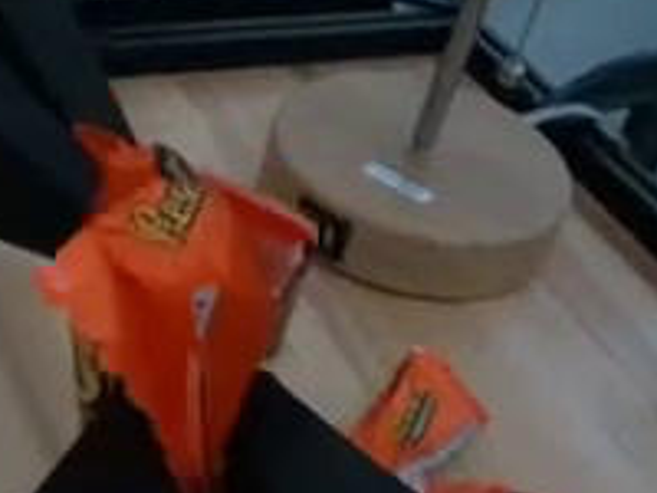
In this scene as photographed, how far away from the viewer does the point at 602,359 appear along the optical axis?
0.490 m

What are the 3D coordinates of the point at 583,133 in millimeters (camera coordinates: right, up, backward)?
(125, 59, -596)

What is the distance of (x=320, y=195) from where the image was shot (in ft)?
1.585

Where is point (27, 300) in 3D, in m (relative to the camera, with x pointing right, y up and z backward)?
(-0.125, -0.023, -0.432)

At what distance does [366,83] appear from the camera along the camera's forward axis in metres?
0.562

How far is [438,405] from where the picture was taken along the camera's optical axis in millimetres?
423

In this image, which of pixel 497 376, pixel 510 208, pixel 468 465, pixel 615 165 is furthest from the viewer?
pixel 615 165

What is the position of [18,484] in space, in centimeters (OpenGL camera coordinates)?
(-10.8, -8.4, -36.2)

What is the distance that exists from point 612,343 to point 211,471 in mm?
432

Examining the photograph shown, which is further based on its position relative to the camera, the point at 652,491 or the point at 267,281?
the point at 652,491

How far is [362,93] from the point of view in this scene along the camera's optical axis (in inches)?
21.76

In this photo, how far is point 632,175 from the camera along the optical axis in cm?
57.7

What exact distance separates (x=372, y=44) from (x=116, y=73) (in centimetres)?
15.6

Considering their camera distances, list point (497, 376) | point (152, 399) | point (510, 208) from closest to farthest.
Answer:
point (152, 399)
point (497, 376)
point (510, 208)

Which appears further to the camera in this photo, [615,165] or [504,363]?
[615,165]

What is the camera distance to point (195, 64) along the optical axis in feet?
1.962

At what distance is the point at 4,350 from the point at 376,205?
0.571 feet

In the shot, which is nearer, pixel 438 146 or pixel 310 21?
pixel 438 146

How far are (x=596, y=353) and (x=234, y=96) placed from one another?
0.227 meters

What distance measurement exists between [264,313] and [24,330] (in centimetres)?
34.4

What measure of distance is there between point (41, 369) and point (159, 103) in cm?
20.6

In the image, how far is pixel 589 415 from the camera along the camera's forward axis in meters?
0.463

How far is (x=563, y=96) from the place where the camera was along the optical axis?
0.608 metres
